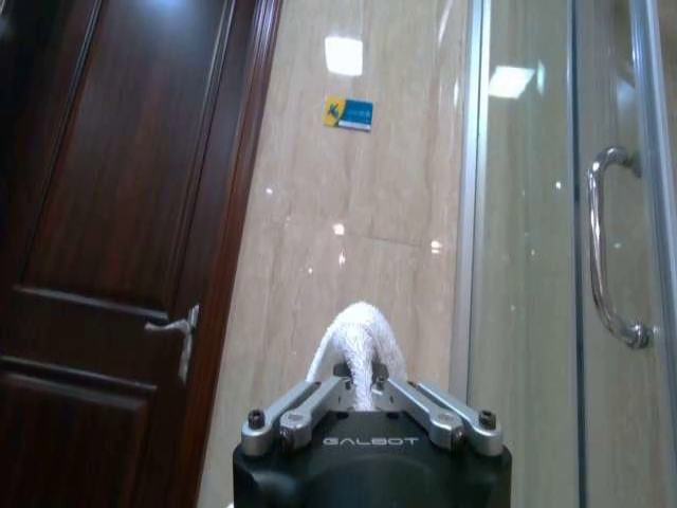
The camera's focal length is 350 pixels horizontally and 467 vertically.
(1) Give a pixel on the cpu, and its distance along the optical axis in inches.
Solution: I don't see any cpu in this image.
